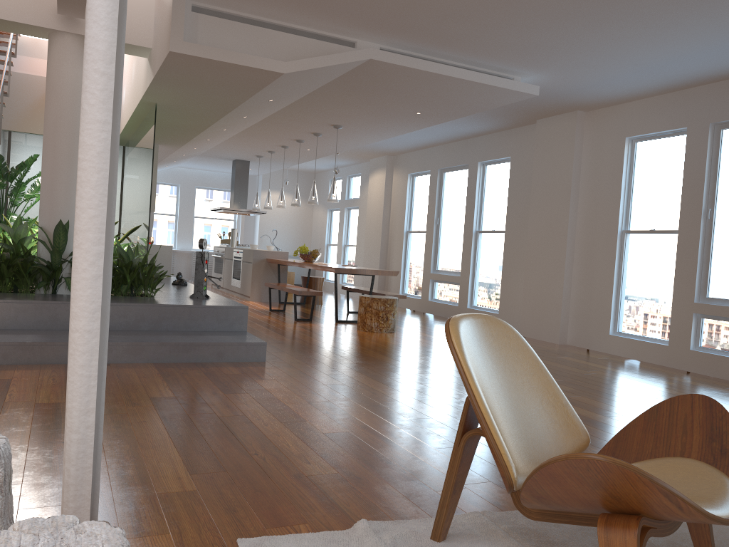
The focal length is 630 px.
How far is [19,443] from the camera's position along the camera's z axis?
2.66m

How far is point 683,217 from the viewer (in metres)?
6.09

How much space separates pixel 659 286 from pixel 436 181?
4.50 metres

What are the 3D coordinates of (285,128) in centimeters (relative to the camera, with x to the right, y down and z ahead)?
(-108, -198, 864)

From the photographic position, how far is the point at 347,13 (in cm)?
480

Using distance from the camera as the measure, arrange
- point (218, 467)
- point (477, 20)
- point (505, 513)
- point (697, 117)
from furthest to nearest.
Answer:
point (697, 117) → point (477, 20) → point (218, 467) → point (505, 513)

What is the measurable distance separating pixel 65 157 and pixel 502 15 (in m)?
3.74

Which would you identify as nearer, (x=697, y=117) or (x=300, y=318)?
(x=697, y=117)

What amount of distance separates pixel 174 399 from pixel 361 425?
1.09 m

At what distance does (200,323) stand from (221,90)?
2.09m

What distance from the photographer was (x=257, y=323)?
24.2 ft

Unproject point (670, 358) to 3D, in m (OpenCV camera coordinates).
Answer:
(2.98, 0.83, 6.14)

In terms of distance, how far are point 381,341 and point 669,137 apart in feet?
11.8

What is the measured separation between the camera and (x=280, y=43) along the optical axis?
5.07 m

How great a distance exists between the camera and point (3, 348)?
13.7ft

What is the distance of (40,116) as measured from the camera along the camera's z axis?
902 cm

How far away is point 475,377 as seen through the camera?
172 centimetres

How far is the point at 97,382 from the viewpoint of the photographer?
1.89m

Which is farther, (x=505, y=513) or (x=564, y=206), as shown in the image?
(x=564, y=206)

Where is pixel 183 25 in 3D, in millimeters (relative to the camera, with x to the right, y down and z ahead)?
(-1326, -1815, 4619)

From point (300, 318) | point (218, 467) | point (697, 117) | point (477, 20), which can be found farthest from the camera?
point (300, 318)

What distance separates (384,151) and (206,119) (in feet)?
15.0

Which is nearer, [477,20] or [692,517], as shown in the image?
[692,517]
